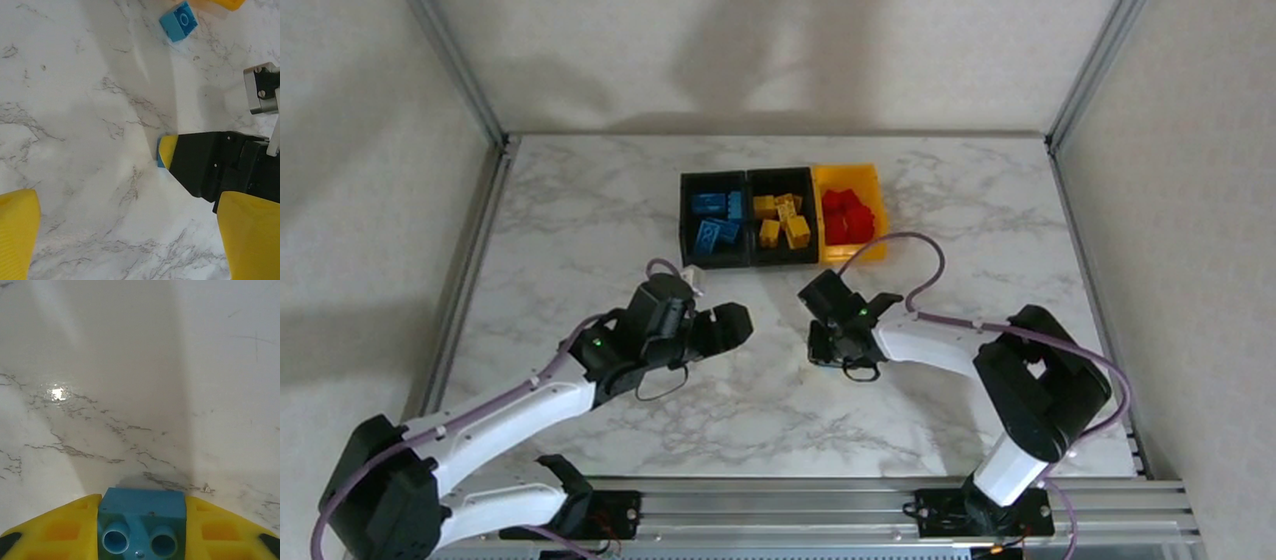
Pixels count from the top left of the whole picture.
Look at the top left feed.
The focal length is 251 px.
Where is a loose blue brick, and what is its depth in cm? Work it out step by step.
Position in the image: (177, 21)
Endpoints: (164, 31), (193, 14)
Apparent size = sqrt((193 - 164)**2 + (31 - 14)**2) = 34 px
Real size ~ 4.0 cm
Distance = focal length * real size / apparent size = 251 * 4.0 / 34 = 29.5 cm
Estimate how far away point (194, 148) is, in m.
0.219
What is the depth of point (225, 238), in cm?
8.8
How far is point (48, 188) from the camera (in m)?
0.199
